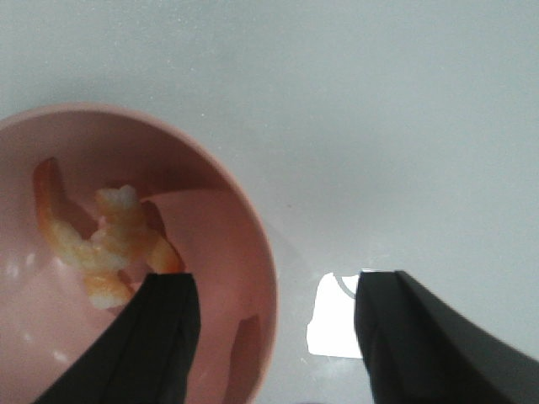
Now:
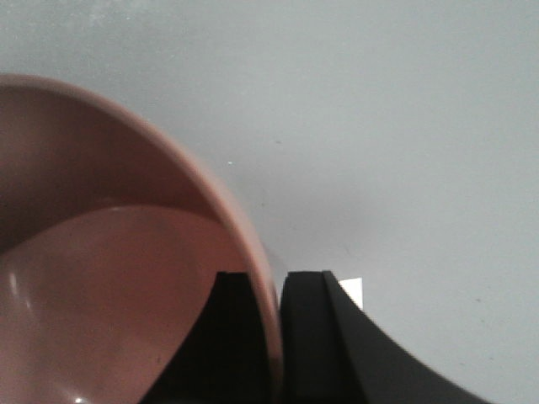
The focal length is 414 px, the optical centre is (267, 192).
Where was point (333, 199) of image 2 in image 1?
[339, 255]
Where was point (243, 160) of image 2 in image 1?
[261, 215]
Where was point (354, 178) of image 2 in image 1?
[358, 238]
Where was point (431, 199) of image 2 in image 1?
[430, 261]
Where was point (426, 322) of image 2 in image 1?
hidden
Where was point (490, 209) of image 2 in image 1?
[487, 276]
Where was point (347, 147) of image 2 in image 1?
[354, 209]
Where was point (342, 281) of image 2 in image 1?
[341, 327]
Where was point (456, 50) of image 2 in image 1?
[466, 126]
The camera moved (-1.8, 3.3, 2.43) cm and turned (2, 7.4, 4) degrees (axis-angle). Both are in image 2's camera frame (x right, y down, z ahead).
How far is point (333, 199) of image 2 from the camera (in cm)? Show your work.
Match in image 1: (339, 255)
Lens distortion: small
Corrected for the turn = (339, 255) rotated by (-2, -7.4, -4) degrees = (290, 266)
Parallax in y = 266 − 199 = 67 px
Pixels from centre = 266 − 192 = 74 px
Depth = (focal length × move down − pixels from centre × move ahead) ÷ parallax = (414 × 3.3 − 74 × 2.43) ÷ 67 = (1366.2 − 179.82) ÷ 67 = 1186.38 ÷ 67 = 17.7 cm
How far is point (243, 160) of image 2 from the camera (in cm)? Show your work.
Match in image 1: (261, 215)
Lens distortion: small
Corrected for the turn = (261, 215) rotated by (-2, -7.4, -4) degrees = (209, 232)
Parallax in y = 232 − 160 = 72 px
Pixels from centre = 232 − 192 = 40 px
Depth = (focal length × move down − pixels from centre × move ahead) ÷ parallax = (414 × 3.3 − 40 × 2.43) ÷ 72 = (1366.2 − 97.2) ÷ 72 = 1269 ÷ 72 = 17.6 cm
